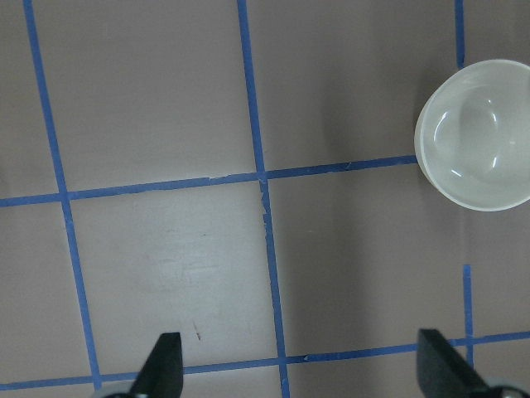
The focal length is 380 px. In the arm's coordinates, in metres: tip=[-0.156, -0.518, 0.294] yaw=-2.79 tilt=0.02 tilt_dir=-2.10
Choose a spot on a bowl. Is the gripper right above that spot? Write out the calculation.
Bowl: at (472, 137)
Where the gripper would land: (275, 221)
Error right in the picture ≈ 0.236 m
Error up in the picture ≈ 0.097 m
Picture right, in the arm's axes = (cos(yaw), sin(yaw)) = (cos(-2.79), sin(-2.79)) = (-0.939, -0.344)
Picture up, in the arm's axes = (-sin(yaw), cos(yaw)) = (0.344, -0.939)
Move = error right · picture right + error up · picture up = 0.236 · (-0.939, -0.344) + 0.097 · (0.344, -0.939) = (-0.188, -0.172) m
Target = tip + move = (-0.156, -0.518) + (-0.188, -0.172) = (-0.344, -0.690) m
Distance to move = √((-0.188)² + (-0.172)²) = 0.255 m
Lined up (within 0.02 m)? 0.255 ≥ 0.02, so no
